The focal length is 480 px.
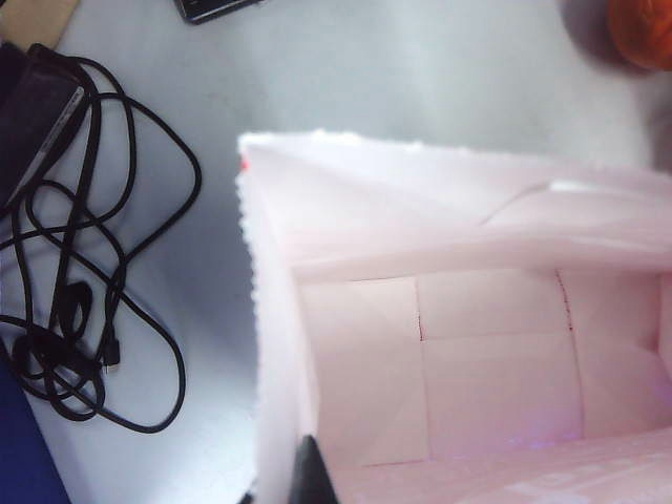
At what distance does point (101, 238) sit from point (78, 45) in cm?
14.0

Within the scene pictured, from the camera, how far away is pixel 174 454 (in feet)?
1.20

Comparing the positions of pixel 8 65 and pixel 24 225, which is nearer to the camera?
pixel 8 65

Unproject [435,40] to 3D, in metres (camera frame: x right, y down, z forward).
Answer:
(0.062, -0.147, 0.331)

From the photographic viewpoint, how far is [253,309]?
35.2 cm

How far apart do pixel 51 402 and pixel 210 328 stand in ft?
0.43

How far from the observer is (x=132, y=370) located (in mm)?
361

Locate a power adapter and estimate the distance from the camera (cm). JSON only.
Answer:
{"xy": [75, 263], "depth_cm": 35.5}

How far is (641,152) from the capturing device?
32.9 centimetres

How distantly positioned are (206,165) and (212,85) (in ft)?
0.18

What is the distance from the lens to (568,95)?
1.080ft

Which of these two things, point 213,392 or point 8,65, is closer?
point 8,65

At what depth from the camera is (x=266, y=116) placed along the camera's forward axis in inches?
13.44

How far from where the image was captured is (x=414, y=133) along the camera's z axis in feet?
1.10

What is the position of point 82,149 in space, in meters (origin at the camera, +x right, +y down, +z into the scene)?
(-0.191, -0.076, 0.349)

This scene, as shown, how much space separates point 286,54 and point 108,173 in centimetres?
15.6

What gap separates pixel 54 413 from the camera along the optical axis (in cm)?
36.6
